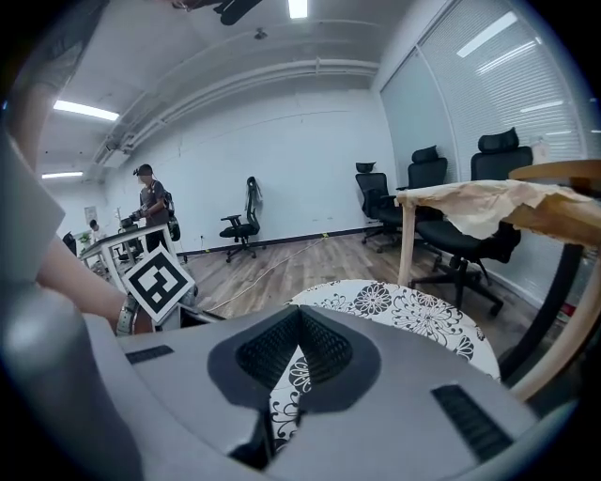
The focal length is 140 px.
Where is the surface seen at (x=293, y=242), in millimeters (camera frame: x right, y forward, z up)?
(-144, 2345, -83)

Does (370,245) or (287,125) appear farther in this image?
(287,125)

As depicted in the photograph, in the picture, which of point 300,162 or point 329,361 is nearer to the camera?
point 329,361

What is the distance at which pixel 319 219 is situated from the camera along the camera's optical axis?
2308mm

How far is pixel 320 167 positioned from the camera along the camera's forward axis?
6.856 feet

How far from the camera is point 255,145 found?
202.1cm

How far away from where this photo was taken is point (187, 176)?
2.16 metres

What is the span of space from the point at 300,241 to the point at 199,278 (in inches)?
61.94

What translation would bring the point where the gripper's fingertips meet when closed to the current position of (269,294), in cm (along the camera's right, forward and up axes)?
(-26.0, 97.6, -40.5)

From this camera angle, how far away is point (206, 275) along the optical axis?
5.095 ft

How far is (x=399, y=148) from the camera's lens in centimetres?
160.2

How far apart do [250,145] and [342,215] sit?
1.93 metres

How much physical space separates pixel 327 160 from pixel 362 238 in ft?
4.37

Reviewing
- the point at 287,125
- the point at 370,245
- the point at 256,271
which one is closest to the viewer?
the point at 256,271

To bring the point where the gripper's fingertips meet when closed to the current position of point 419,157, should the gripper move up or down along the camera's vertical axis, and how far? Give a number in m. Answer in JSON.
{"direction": "up", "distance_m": 0.933}

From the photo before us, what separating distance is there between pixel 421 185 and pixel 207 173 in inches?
125.61

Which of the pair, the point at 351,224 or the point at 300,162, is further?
the point at 351,224

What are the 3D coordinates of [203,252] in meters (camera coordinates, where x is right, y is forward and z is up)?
(-2.008, 2.534, -0.293)

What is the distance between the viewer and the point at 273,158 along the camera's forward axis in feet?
6.80

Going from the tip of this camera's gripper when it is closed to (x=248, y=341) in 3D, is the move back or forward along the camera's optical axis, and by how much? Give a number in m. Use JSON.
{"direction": "back", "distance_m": 0.035}

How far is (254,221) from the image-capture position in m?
2.08

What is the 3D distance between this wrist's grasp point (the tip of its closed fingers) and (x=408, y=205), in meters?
0.32

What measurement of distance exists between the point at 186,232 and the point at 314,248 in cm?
261.4

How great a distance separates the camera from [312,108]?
1832mm

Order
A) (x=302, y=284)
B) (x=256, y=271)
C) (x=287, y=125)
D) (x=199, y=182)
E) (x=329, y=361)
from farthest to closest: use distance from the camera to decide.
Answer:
1. (x=199, y=182)
2. (x=287, y=125)
3. (x=256, y=271)
4. (x=302, y=284)
5. (x=329, y=361)

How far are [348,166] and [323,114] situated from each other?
98.0cm

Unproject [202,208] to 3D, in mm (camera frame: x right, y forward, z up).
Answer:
(-1873, 2313, 559)
